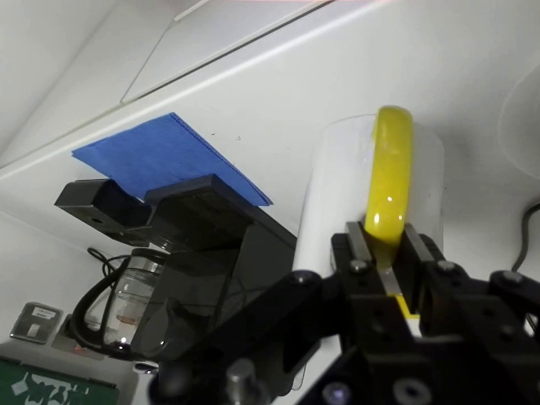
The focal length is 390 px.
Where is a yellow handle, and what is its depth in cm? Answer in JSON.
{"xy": [392, 134], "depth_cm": 16.1}
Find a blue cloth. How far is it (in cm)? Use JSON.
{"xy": [158, 155], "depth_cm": 52.1}
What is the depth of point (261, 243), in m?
0.58
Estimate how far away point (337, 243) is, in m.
0.15
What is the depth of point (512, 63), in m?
0.29
